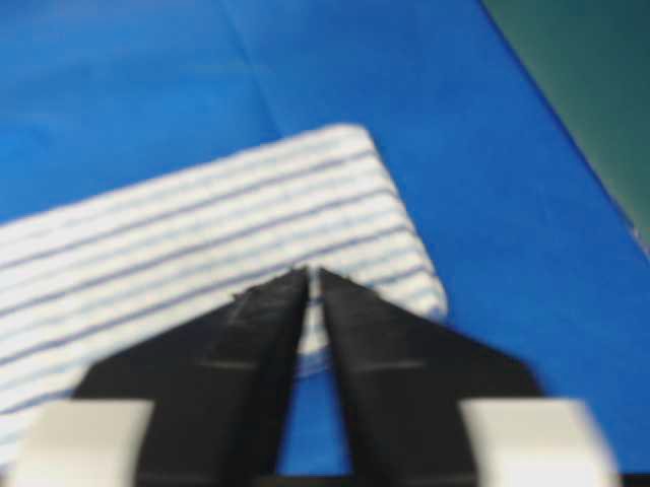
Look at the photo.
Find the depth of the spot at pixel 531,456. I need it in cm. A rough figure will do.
~7 cm
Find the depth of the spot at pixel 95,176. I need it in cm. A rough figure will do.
~43 cm
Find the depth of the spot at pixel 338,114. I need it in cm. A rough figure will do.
~45 cm
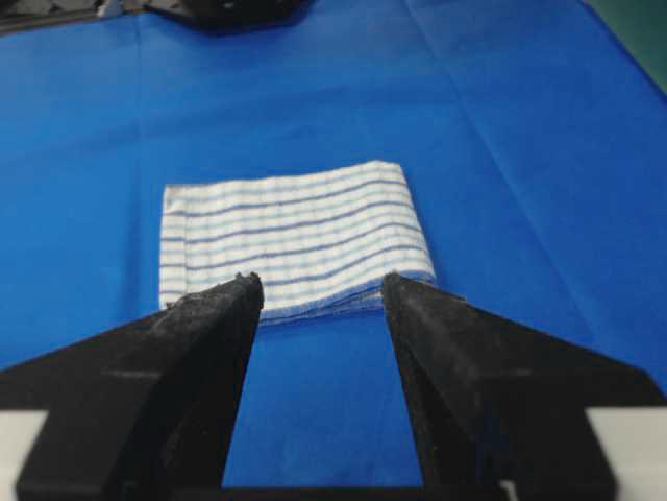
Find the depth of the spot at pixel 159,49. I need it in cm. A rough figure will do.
~72 cm
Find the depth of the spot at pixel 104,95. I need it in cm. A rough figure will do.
~66 cm
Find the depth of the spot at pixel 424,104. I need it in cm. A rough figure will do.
~60 cm
